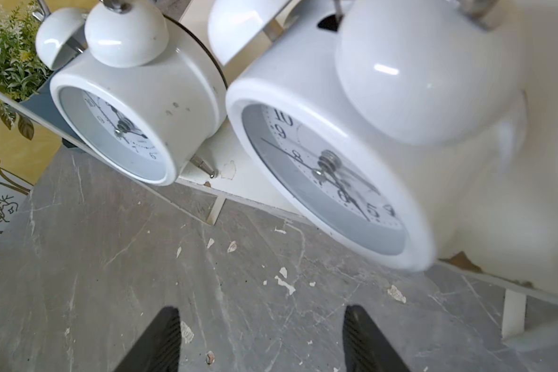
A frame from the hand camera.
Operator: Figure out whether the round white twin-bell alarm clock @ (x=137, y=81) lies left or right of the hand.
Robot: left
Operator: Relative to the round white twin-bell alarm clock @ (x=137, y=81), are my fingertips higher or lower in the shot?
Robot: lower
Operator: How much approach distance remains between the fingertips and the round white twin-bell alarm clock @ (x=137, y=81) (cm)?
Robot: 8.1
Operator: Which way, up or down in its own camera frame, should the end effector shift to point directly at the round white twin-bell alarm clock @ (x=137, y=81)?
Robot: up
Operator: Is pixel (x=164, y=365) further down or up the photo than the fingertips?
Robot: down
